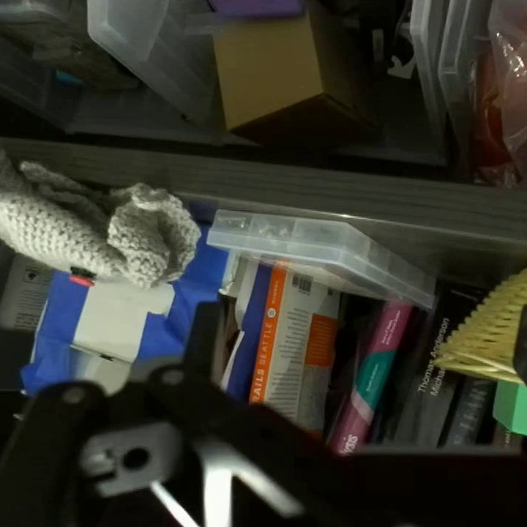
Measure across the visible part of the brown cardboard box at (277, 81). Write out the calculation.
Physical size ≈ 14.6 cm
Edges: (221, 93), (364, 65)
Size in pixels = √((364 − 221)² + (93 − 65)²) = 146 px
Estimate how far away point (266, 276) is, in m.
0.43
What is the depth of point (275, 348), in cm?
42.8
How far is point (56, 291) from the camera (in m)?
0.48
